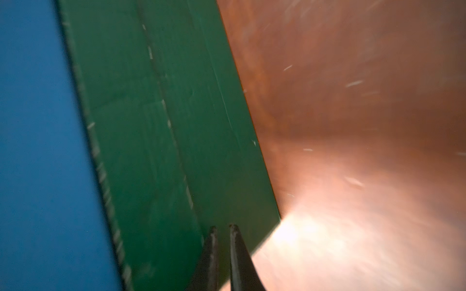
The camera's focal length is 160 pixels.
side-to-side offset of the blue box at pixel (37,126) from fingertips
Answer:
78 millimetres to the left
